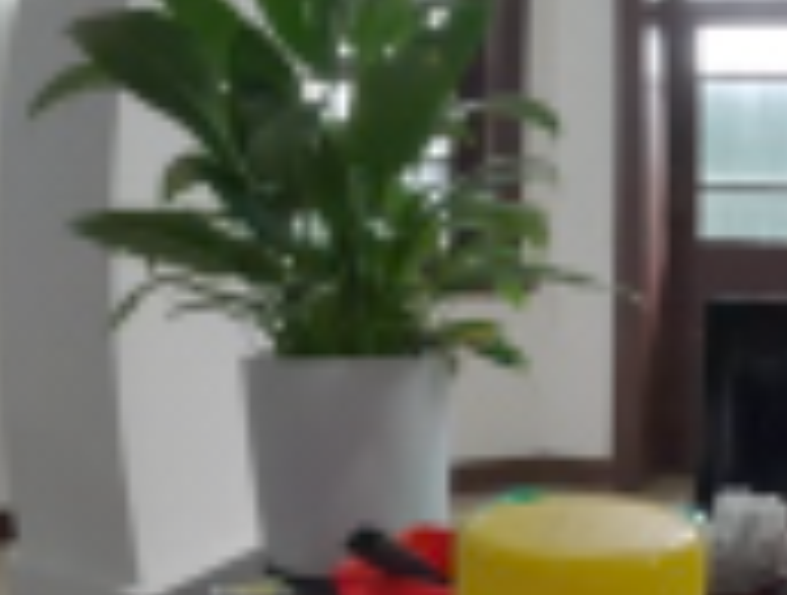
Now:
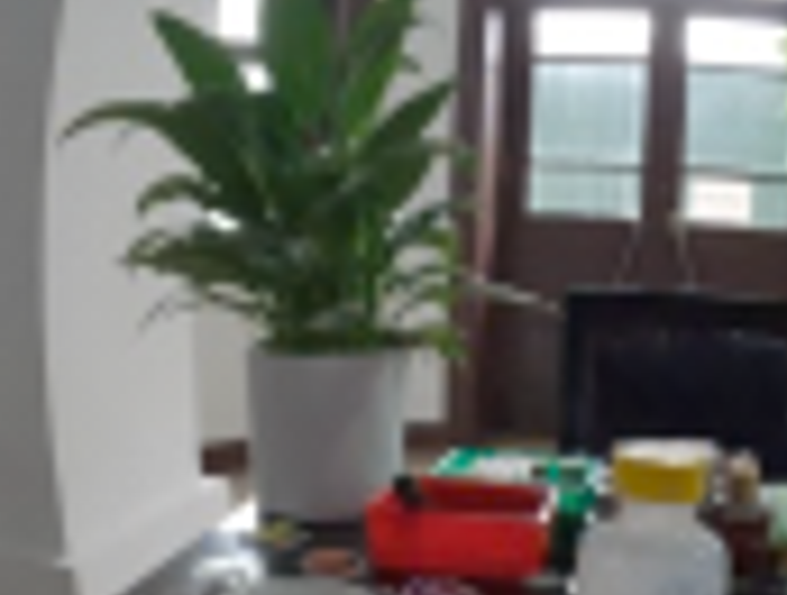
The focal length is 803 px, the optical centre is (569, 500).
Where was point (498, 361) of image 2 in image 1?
[670, 393]
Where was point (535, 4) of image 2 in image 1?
[695, 20]
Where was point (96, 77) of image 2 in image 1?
hidden
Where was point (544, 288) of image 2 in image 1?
[718, 319]
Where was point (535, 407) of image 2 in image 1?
[708, 445]
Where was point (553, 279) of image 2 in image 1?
[727, 310]
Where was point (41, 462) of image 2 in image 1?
[114, 485]
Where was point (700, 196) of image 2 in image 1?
out of view
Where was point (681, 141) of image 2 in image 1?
out of view
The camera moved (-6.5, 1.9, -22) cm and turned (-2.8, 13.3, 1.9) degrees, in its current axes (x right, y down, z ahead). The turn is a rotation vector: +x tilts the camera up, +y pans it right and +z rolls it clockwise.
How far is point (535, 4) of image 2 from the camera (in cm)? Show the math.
Match in image 1: (695, 20)
Lens distortion: too large to triangulate
Depth by eye ≈ 344.5 cm
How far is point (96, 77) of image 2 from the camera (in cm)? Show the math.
Match in image 1: hidden, so can't triangulate
Depth by eye ≈ 105.8 cm
